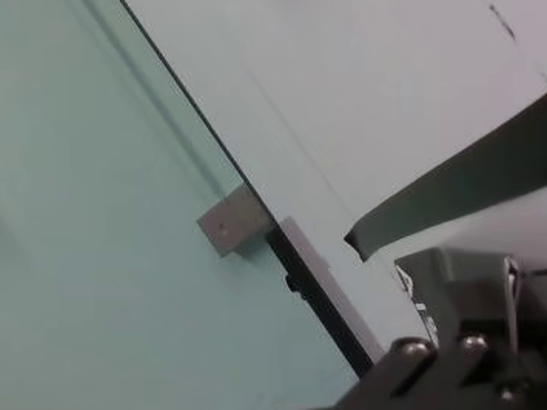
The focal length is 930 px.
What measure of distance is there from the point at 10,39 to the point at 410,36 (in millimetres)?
1690

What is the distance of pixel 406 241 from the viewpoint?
1.208 ft

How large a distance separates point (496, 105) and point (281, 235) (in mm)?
609

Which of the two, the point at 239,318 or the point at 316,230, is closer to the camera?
the point at 316,230

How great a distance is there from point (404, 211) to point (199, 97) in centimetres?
43.6

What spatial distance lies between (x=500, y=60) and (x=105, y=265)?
170.0 centimetres

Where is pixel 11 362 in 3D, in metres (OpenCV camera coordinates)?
(-0.570, 0.343, 2.048)

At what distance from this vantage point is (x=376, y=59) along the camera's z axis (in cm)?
25.2

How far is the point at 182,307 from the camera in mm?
1767

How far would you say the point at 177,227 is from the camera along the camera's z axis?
1.72 m

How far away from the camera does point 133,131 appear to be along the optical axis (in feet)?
5.61

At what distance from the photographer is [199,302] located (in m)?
1.75

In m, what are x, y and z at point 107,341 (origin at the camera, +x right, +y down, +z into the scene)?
(-0.334, 0.273, 1.885)

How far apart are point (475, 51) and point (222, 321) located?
157.1cm

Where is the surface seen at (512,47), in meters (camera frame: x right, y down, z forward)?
(0.044, -0.029, 0.172)

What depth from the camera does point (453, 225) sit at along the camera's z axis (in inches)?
11.31

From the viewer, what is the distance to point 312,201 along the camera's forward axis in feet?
1.81

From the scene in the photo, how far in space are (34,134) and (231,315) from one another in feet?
1.75

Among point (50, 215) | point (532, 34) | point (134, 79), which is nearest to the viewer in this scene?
point (532, 34)

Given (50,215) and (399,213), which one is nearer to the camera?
(399,213)

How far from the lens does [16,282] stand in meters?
1.98

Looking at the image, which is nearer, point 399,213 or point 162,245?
point 399,213

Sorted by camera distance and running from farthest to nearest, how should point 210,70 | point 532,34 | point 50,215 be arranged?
point 50,215 → point 210,70 → point 532,34
